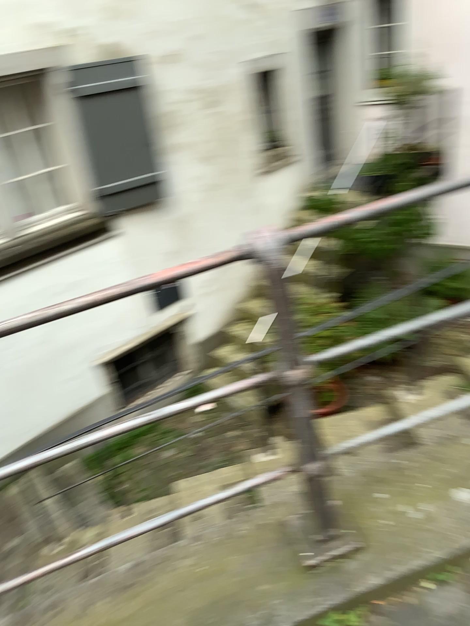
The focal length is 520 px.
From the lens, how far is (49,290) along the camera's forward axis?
13.9ft

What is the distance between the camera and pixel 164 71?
4.59 m

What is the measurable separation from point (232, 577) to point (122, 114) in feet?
12.7

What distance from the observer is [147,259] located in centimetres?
491

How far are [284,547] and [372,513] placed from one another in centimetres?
28

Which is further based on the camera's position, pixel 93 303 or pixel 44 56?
pixel 44 56

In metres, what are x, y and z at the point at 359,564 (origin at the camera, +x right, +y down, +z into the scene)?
(0.34, 0.70, 1.43)

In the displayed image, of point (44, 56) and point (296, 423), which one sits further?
point (44, 56)

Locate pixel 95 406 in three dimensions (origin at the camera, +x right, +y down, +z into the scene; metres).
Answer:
(-1.35, 0.91, 4.97)

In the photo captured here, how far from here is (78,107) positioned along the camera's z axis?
413 cm

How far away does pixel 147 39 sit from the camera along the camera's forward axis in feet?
14.5

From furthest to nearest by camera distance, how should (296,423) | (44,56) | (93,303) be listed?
1. (44,56)
2. (296,423)
3. (93,303)

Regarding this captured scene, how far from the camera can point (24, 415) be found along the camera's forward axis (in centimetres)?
446

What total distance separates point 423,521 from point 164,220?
3.93m

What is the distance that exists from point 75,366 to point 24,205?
1.49m

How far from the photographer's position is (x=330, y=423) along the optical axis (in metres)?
3.63

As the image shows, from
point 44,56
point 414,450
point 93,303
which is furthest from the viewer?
point 44,56

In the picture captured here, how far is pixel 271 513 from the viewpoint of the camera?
1629mm

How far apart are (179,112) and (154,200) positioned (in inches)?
33.5

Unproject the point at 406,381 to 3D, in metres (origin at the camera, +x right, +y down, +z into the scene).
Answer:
(1.24, 0.51, 3.77)

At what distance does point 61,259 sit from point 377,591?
3.66m

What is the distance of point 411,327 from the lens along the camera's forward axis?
48.5 inches
